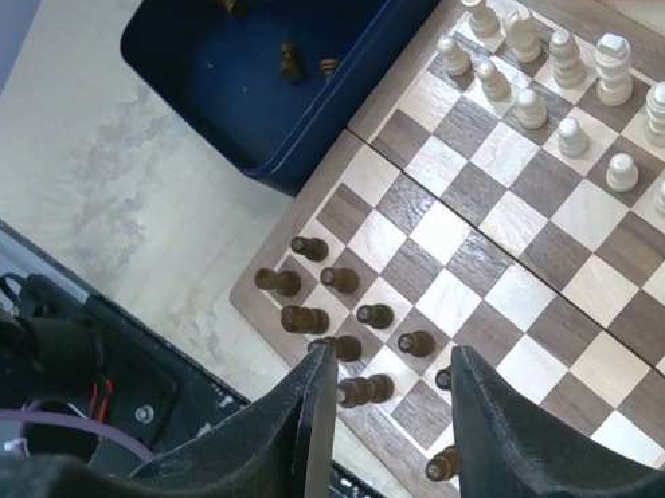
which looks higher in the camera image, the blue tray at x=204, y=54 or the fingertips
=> the blue tray at x=204, y=54
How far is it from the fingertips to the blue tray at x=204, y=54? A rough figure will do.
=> roughly 0.41 meters
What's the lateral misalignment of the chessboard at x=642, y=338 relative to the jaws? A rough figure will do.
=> right: 0.13 meters
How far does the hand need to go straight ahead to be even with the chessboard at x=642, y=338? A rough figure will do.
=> roughly 0.09 meters
